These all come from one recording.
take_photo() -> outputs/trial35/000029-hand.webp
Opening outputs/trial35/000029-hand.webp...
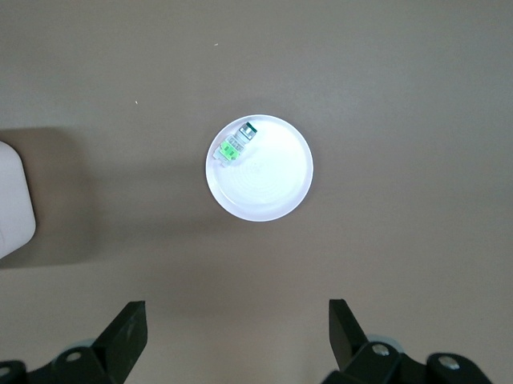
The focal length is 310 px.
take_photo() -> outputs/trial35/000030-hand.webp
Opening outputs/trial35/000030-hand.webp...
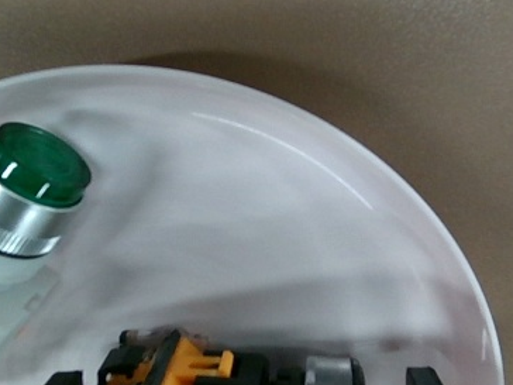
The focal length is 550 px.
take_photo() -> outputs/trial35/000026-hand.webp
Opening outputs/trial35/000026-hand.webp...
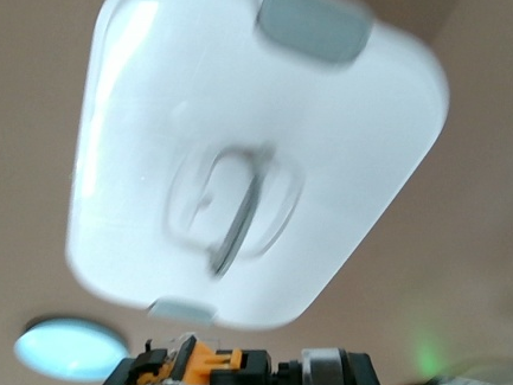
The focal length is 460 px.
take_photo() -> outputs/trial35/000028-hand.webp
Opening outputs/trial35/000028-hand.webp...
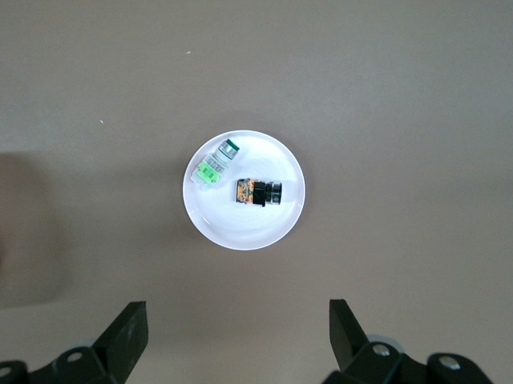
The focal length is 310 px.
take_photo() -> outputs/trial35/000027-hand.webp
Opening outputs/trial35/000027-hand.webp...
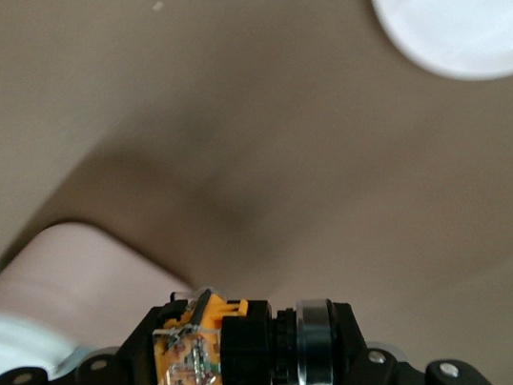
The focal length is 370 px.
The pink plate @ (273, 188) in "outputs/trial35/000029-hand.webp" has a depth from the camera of 0.555 metres.
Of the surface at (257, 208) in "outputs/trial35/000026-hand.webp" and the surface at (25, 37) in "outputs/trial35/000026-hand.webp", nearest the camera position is the surface at (257, 208) in "outputs/trial35/000026-hand.webp".
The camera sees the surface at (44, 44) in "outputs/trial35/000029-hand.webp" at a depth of 0.514 metres.
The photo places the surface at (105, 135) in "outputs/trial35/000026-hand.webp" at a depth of 0.315 metres.
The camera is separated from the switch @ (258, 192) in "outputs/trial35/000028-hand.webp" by 0.456 metres.
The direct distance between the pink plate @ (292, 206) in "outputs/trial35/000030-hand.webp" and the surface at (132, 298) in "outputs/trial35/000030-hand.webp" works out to 0.052 metres.
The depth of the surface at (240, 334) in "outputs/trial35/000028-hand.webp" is 0.533 metres.
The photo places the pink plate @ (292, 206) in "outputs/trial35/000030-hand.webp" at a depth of 0.140 metres.
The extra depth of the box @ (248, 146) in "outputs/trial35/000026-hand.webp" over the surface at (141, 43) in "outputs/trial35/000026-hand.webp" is 0.048 metres.
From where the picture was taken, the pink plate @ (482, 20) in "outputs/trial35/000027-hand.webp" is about 0.259 metres away.
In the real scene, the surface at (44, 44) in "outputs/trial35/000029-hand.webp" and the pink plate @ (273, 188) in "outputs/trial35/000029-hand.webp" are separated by 0.455 metres, point to point.
